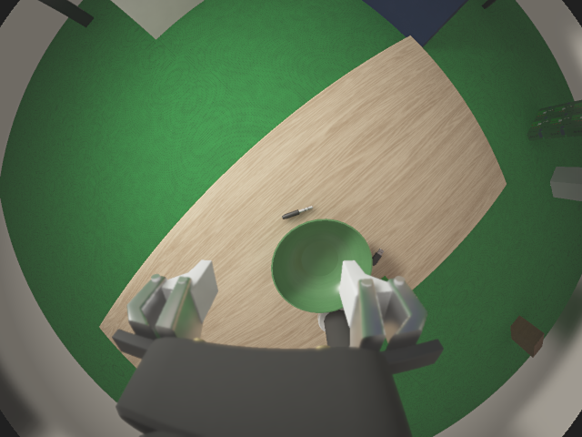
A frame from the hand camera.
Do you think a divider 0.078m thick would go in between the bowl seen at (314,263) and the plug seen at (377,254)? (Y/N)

N

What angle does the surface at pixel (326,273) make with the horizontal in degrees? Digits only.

4

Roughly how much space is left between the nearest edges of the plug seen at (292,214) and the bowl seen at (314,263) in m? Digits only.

0.032

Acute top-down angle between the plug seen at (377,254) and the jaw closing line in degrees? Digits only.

57

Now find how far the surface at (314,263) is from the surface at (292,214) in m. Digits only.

0.117

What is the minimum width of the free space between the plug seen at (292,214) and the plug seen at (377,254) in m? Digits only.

0.172

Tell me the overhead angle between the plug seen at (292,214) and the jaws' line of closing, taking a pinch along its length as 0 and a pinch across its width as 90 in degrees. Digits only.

19

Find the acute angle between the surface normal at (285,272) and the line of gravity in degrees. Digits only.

49

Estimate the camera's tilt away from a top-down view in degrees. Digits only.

9

